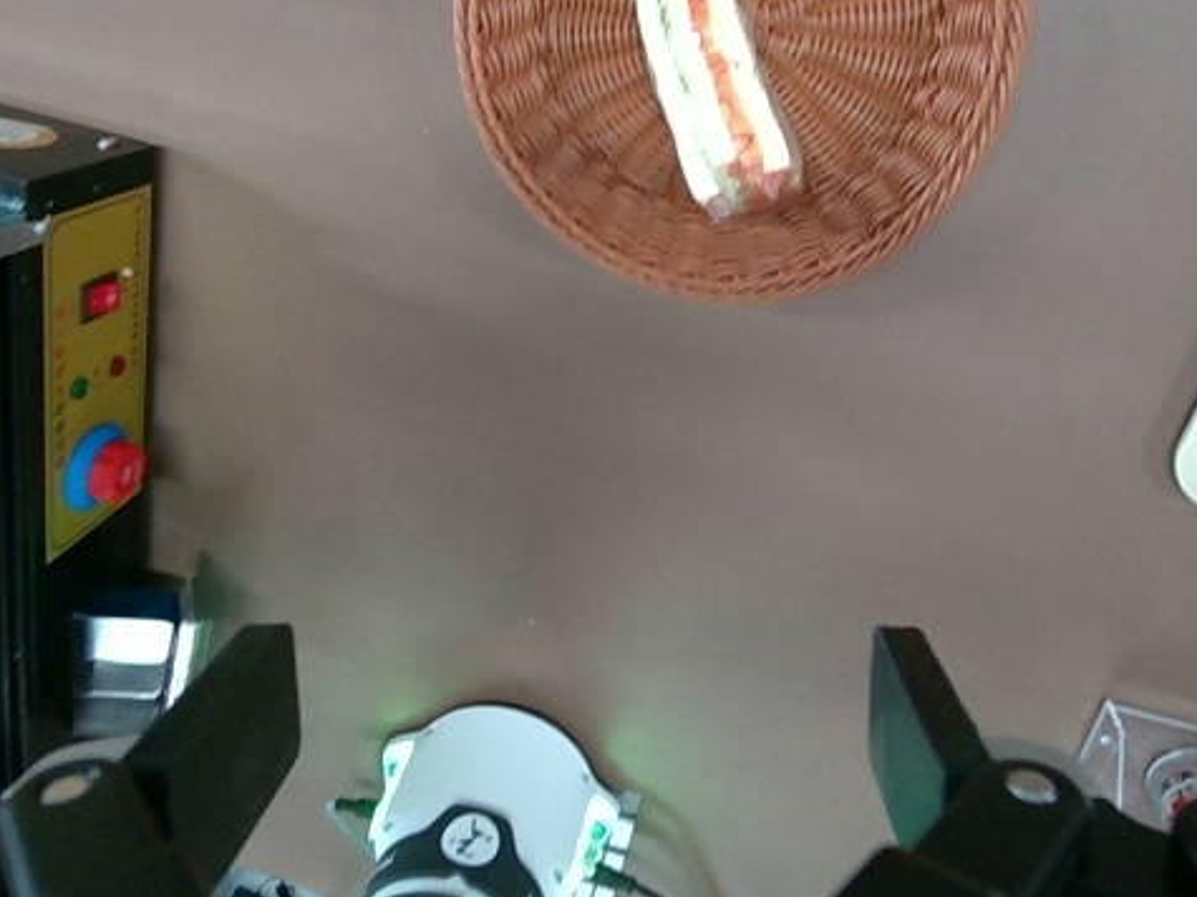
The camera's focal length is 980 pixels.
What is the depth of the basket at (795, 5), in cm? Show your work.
Real size ≈ 29.2 cm
Opposite edges: (454, 5), (1029, 5)
Size in the image = 1029 - 454 = 575 px
Depth = focal length × real size / size in the image = 980 × 29.2 / 575 = 49.8 cm
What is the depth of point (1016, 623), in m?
0.660
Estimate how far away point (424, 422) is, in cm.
67.0
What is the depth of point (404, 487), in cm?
69.1
